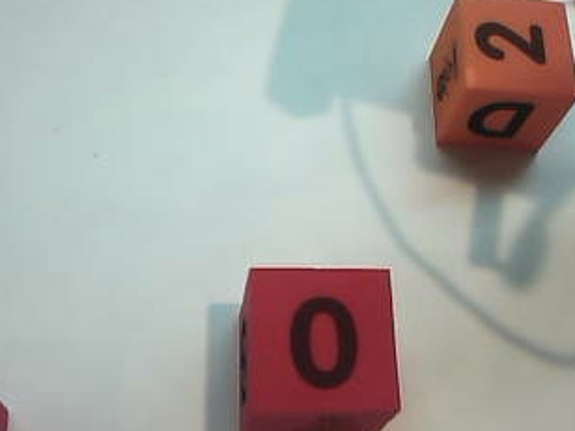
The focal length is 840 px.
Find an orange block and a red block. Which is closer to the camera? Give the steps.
Orange block: pixel (501, 60), depth ≈ 36.0 cm
Red block: pixel (318, 377), depth ≈ 28.1 cm
Comparison: 28.1 < 36.0
Closer: red block
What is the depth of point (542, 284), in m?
0.369
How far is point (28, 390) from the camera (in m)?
0.309
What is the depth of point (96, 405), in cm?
31.1
